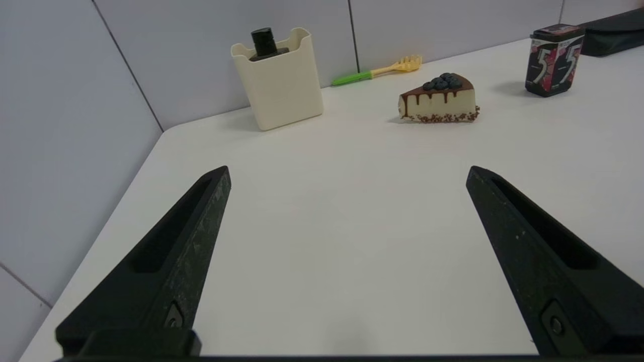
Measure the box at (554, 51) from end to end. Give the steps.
True size ~ 8.6 cm
Endpoints: (547, 96), (559, 24)
Size in the image = sqrt((559 - 547)**2 + (96 - 24)**2) = 73 px
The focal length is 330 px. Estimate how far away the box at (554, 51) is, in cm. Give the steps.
Depth = focal length * true size / size in the image = 330 * 8.6 / 73 = 38.9 cm
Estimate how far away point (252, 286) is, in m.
0.271
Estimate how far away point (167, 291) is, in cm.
7.2
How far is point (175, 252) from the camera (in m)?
0.080
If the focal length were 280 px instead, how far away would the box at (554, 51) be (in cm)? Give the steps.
Depth = focal length * true size / size in the image = 280 * 8.6 / 73 = 33.0 cm
